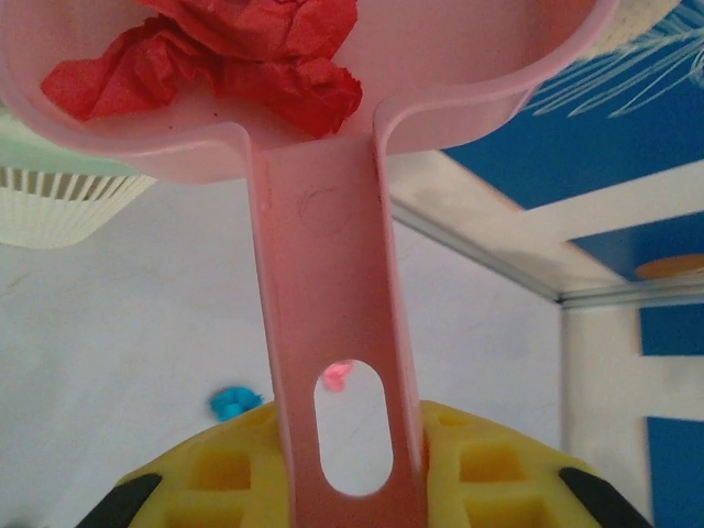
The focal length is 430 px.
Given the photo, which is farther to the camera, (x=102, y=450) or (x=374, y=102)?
(x=102, y=450)

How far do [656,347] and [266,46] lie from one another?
0.959 metres

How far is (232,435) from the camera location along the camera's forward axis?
0.075 metres

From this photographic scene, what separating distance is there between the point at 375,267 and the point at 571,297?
995mm

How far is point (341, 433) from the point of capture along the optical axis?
21.09 inches

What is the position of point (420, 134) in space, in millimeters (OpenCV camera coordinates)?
(14, -27, 92)

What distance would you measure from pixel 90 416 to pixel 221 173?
37.8 centimetres

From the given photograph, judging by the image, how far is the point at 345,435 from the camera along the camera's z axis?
0.539 m

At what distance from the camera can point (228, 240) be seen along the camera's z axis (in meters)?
0.487

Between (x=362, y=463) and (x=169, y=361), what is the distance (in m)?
0.277

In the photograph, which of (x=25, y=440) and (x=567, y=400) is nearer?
(x=25, y=440)

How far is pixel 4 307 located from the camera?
13.93 inches

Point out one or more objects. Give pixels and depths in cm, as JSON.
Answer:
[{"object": "bin", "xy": [55, 209], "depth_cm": 24.0}, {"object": "pink dustpan", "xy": [330, 308], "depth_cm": 8.1}]

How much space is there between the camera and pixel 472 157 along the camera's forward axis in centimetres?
54.9

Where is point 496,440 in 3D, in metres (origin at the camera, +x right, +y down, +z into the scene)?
(0.023, 0.028, 0.069)

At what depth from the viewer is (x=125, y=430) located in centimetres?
39.2

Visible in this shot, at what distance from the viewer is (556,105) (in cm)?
44.3
